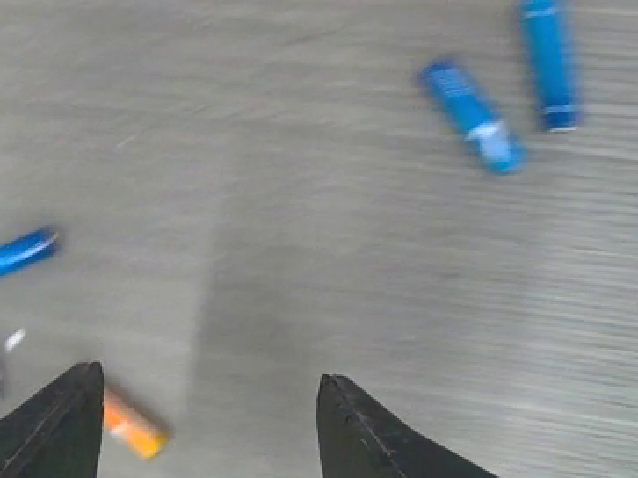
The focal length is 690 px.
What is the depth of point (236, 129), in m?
0.237
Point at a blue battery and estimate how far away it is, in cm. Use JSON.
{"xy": [447, 81], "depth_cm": 21.6}
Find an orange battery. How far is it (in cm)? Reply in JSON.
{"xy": [125, 424], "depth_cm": 23.7}
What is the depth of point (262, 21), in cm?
23.4
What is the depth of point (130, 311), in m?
0.245
